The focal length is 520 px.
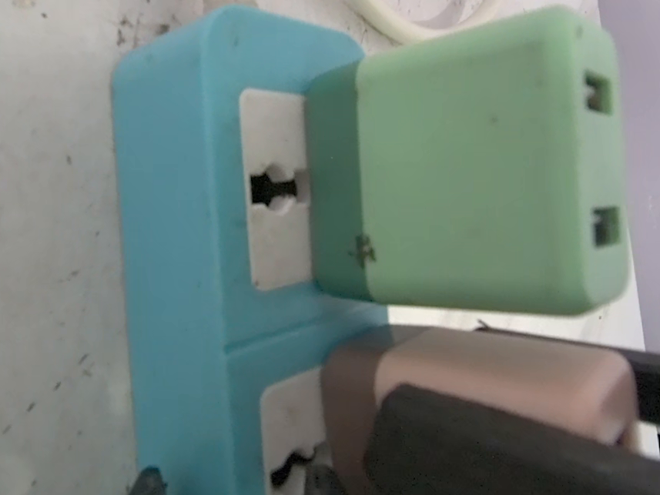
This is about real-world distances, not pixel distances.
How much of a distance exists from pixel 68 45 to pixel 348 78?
2.17 inches

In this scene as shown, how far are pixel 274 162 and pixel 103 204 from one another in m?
0.04

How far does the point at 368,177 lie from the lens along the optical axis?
91 millimetres

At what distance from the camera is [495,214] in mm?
80

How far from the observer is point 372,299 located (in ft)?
0.31

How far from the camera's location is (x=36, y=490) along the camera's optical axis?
0.09 m

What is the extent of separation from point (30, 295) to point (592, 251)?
9.1cm

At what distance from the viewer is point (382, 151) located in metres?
0.09

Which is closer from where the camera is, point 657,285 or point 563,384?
point 563,384

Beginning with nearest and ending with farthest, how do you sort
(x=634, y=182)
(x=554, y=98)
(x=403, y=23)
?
(x=554, y=98) < (x=403, y=23) < (x=634, y=182)

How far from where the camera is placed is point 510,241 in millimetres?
79

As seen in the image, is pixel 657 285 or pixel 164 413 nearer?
pixel 164 413

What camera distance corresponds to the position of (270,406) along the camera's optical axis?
0.10 meters

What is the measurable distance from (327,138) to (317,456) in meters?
0.06

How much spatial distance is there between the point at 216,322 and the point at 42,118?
49mm

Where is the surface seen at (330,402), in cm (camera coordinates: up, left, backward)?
(-2.7, 0.1, -10.3)

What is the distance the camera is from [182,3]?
0.371ft

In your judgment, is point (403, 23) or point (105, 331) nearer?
point (105, 331)

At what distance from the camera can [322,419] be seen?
0.343 feet

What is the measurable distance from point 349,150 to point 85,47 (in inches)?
2.22

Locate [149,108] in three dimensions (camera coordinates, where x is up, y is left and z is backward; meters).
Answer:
(0.025, 0.034, -0.093)

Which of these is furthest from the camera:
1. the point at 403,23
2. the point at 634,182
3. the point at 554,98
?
the point at 634,182

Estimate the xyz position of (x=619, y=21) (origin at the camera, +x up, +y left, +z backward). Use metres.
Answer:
(0.159, -0.210, -0.418)
